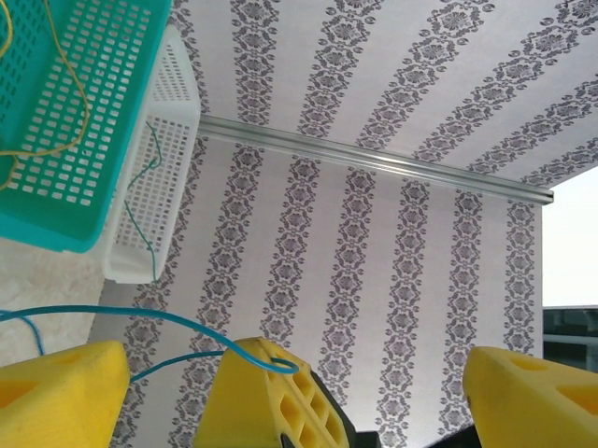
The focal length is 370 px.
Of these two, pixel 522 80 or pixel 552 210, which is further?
pixel 552 210

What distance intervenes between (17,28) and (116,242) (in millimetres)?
371

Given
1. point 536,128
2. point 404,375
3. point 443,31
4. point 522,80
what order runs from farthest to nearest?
point 404,375 > point 536,128 > point 522,80 > point 443,31

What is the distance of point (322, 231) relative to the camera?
0.830 meters

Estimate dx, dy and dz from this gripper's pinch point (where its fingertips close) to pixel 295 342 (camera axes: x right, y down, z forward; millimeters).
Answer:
(5, 207, 677)

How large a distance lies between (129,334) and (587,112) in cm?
92.9

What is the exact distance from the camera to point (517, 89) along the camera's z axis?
0.586 m

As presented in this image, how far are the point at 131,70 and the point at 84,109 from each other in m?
0.071

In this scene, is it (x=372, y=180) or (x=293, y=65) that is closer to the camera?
(x=293, y=65)

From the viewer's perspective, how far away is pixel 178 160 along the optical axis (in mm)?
694

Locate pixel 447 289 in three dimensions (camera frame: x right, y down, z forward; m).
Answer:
(0.351, 0.143, 0.834)

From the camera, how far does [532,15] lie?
45.7cm

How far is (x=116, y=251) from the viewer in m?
0.620

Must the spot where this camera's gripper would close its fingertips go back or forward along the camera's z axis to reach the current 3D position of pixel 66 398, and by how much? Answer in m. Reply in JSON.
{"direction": "back", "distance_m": 0.022}

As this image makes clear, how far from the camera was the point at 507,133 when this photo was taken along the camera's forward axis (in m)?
0.706

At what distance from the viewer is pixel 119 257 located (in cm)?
60.4

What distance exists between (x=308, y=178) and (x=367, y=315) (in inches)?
13.20

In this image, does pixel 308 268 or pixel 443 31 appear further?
pixel 308 268

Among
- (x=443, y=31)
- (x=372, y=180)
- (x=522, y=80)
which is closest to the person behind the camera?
(x=443, y=31)

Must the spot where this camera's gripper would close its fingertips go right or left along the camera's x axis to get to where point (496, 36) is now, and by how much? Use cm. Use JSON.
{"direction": "right", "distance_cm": 27.8}

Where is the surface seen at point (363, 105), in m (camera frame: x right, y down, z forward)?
(0.134, -0.231, 0.700)

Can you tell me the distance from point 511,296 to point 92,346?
95.3cm

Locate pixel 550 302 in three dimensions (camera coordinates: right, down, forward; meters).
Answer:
(0.670, 0.197, 0.943)

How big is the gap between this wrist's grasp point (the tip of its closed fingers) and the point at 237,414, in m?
0.052

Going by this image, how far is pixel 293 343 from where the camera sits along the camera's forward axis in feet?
2.524

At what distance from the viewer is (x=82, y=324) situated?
62.5 cm

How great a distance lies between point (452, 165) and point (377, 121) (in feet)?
0.802
